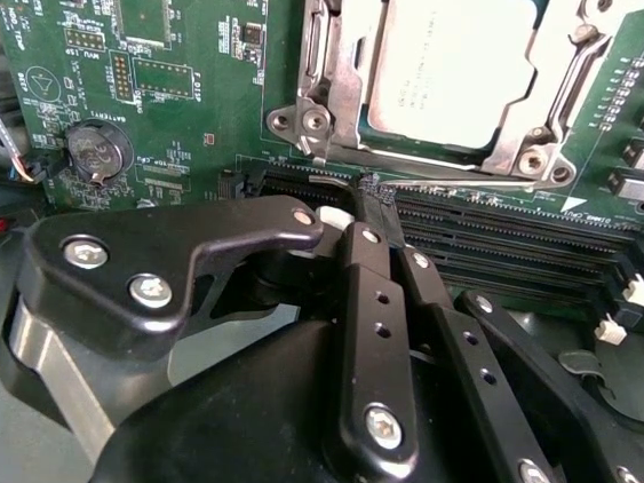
Prompt: Work out how far pixel column 248, row 44 is from the camera's viewpoint. Roughly is fine.
Response: 14 cm

Prompt: Now find how far pixel column 58, row 62 is from the cpu cover near column 545, row 121. Roughly is fine.
Response: 16 cm

Prompt: Please determine how far apart pixel column 192, row 200 and pixel column 128, row 411 are. Roughly is fine.
Response: 12 cm

Prompt: Quick one: the cpu cover near column 545, row 121 or pixel column 578, row 475, which is farther out from the camera?
Response: the cpu cover near column 545, row 121

Prompt: What's the distance to pixel column 63, row 434 from the camera position? Roughly is fine.
Response: 13 cm

Prompt: What's the z-distance of pixel column 58, row 62 from the camera? Roughly is fine.
Response: 15 cm

Prompt: Estimate the distance between the camera and pixel column 90, row 111. Roughly is fine.
Response: 16 cm

